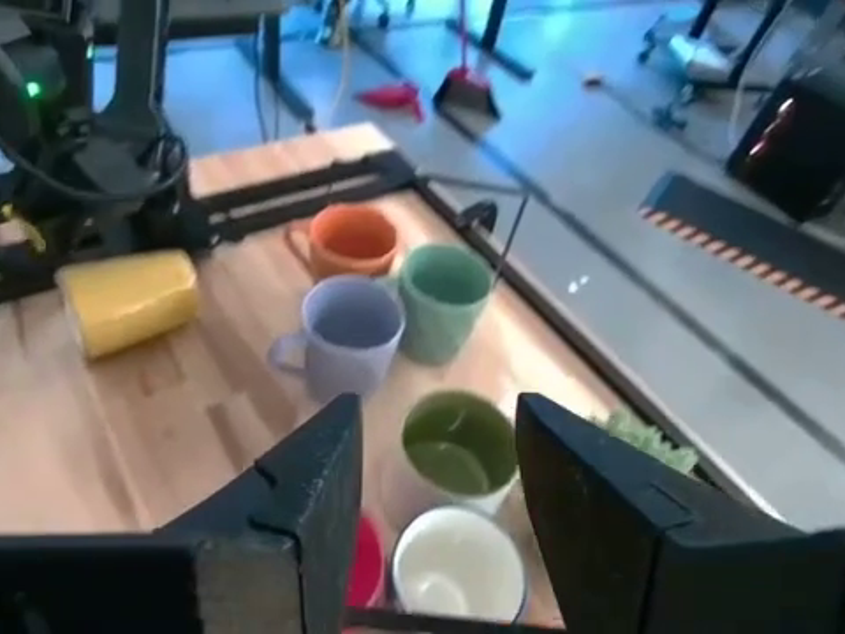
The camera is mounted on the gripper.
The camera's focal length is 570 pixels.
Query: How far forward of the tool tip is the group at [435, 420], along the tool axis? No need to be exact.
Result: Close to 12 in.
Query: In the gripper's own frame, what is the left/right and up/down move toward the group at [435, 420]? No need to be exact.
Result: You'd move 1 in right and 7 in down.
